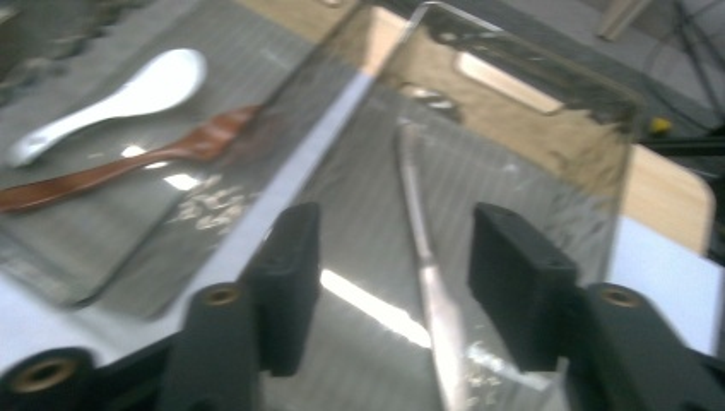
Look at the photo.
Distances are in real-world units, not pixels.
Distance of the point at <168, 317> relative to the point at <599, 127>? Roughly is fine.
31 centimetres
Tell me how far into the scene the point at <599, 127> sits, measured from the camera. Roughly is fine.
26 centimetres
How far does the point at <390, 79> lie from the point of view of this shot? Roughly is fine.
26 centimetres
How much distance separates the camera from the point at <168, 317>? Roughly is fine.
22 centimetres
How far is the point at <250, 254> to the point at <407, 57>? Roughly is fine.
18 centimetres
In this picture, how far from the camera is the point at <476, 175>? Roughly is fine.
28 centimetres
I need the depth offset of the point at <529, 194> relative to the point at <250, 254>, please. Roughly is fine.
4 centimetres
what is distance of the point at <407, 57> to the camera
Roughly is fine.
27 centimetres
